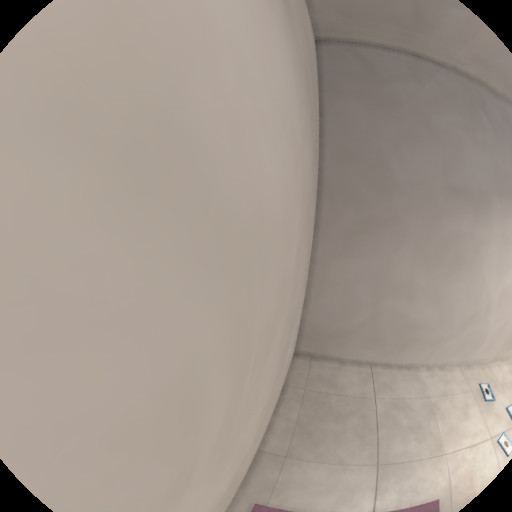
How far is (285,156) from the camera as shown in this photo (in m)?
0.26

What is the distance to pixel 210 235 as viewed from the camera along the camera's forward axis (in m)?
0.11

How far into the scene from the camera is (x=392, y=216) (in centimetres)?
96.6

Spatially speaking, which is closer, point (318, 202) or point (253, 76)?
point (253, 76)

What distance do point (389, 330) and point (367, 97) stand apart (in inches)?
62.27

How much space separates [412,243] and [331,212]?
56.9 cm

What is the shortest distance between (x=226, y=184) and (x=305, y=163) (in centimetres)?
43.7

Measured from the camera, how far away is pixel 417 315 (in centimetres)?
101.2

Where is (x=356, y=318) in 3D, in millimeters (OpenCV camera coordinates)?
(690, 429, 1184)

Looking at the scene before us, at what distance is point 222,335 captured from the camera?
14.7 centimetres

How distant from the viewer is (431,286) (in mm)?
941

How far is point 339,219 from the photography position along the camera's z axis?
1091 millimetres

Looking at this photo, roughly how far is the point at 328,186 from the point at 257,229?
3.447 feet

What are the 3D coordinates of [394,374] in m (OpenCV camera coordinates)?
(1.068, 0.914, 1.057)

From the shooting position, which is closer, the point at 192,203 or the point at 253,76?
the point at 192,203

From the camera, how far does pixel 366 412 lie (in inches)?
31.56

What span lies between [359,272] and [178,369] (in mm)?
1236

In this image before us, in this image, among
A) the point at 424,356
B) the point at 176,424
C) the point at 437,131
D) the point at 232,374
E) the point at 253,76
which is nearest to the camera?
the point at 176,424

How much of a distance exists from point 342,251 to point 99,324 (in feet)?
4.03

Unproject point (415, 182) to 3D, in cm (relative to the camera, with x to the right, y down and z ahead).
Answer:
(96.5, -44.5, 85.6)

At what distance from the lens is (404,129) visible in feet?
2.59

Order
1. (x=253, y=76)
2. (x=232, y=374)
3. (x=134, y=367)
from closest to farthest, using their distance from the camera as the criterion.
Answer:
(x=134, y=367), (x=253, y=76), (x=232, y=374)

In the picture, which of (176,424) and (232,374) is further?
(232,374)
